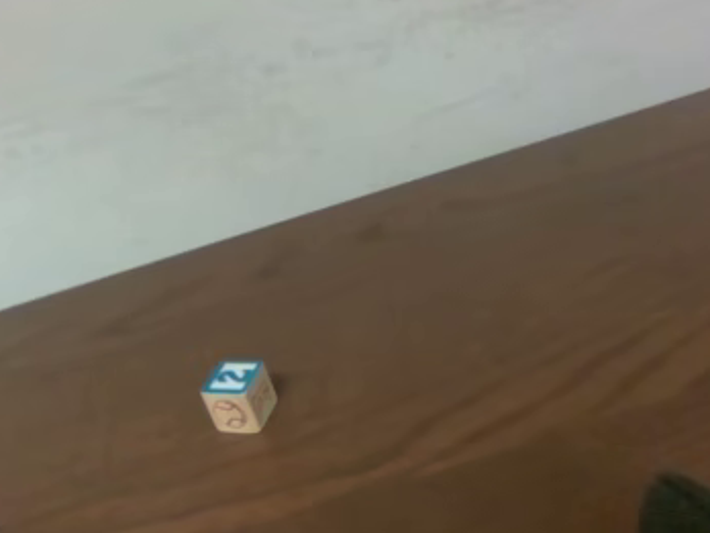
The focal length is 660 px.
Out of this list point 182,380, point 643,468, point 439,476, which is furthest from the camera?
point 182,380

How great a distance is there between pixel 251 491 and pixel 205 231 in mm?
349

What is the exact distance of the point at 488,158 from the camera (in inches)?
25.57

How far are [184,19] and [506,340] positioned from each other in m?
0.38

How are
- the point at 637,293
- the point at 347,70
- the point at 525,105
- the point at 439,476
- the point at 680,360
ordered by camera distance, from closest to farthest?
1. the point at 439,476
2. the point at 680,360
3. the point at 637,293
4. the point at 347,70
5. the point at 525,105

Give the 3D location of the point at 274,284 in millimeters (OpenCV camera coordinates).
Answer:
(-65, 15, 526)

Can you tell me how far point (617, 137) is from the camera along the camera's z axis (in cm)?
62.1

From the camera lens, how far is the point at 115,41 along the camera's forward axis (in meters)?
0.56

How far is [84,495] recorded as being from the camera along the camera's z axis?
36.2cm

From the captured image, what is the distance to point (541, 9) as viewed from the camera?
61.2 cm

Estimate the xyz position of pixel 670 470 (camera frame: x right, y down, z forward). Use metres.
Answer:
(0.137, 0.089, 0.296)

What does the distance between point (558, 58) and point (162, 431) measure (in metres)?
0.49

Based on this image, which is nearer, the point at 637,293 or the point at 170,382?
the point at 637,293

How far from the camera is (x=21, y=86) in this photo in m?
0.56

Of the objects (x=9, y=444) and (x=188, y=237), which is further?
(x=188, y=237)

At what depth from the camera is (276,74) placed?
592 millimetres

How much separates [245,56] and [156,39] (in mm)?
78

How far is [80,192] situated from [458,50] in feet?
1.22

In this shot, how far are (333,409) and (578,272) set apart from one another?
0.618 feet

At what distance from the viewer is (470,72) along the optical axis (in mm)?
623

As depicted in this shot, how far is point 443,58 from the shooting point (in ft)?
2.01

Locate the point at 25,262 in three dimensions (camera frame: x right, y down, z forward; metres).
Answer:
(-0.320, -0.004, 0.619)

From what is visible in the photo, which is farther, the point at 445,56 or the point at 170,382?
the point at 445,56
